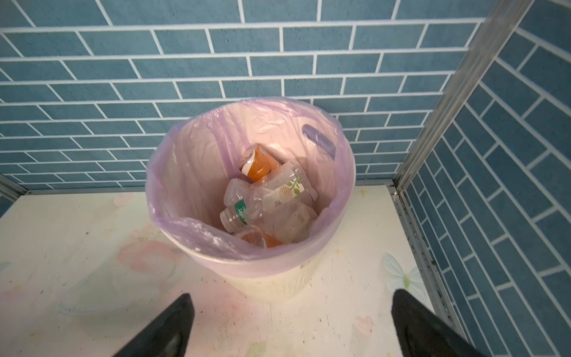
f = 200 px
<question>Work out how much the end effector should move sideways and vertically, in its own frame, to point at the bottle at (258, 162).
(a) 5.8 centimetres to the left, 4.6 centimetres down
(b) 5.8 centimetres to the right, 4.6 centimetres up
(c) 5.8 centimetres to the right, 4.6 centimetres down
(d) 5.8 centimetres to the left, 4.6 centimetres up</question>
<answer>(a) 5.8 centimetres to the left, 4.6 centimetres down</answer>
